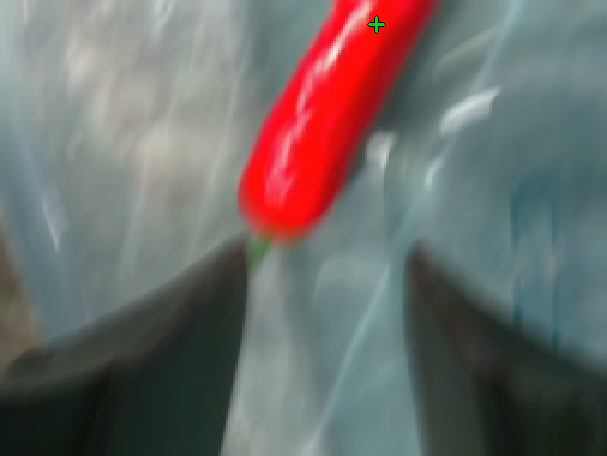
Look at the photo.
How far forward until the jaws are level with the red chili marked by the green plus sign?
4.7 cm
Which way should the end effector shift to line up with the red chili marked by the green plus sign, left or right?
Right
